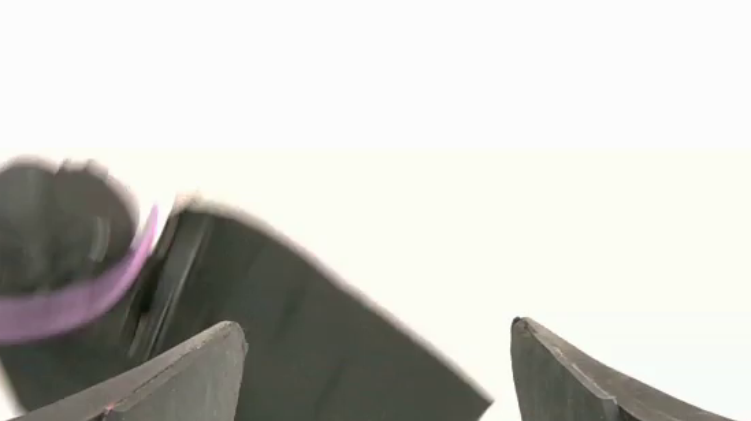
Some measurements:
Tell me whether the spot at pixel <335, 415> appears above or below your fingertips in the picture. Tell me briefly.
In the picture, the spot at pixel <335, 415> is below the fingertips.

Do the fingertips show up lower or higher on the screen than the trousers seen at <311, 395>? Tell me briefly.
The fingertips are higher in the photo.

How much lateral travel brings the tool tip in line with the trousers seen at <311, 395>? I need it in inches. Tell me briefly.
2.8 in left or so.

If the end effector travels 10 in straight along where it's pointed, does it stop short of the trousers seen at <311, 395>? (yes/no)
No.

